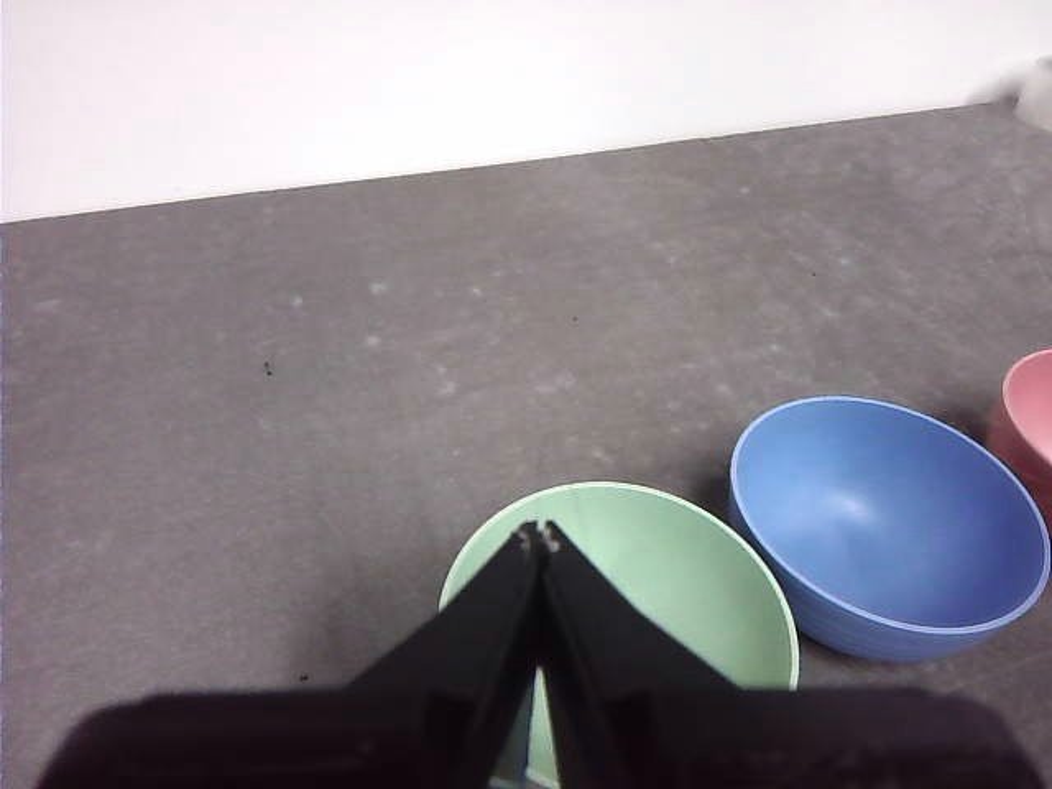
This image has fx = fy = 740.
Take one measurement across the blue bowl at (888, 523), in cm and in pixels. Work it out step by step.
Actual size ~ 14.8 cm
Edge pixels: (813, 398), (967, 647)
Size in the image = sqrt((967 - 813)**2 + (647 - 398)**2) = 293 px
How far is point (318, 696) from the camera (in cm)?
5.8
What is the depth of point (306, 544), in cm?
43.2
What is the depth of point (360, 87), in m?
0.710
